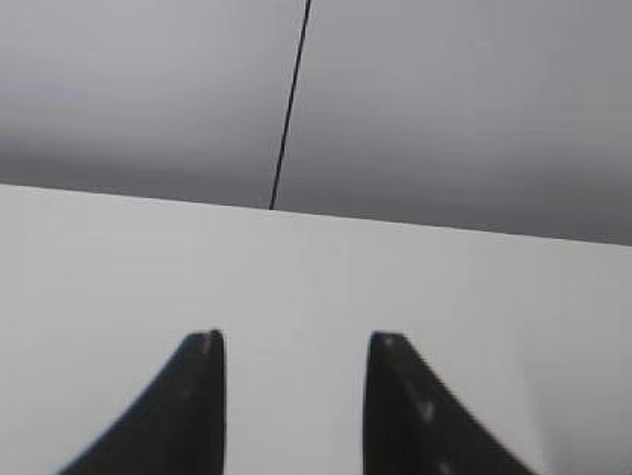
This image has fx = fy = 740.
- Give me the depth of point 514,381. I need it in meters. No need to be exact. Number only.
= 0.48
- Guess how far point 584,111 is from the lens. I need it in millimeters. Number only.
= 633
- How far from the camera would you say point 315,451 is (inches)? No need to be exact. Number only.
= 15
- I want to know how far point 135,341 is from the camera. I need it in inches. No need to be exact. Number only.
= 17
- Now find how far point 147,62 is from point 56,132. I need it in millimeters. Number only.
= 106
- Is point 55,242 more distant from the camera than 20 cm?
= Yes.
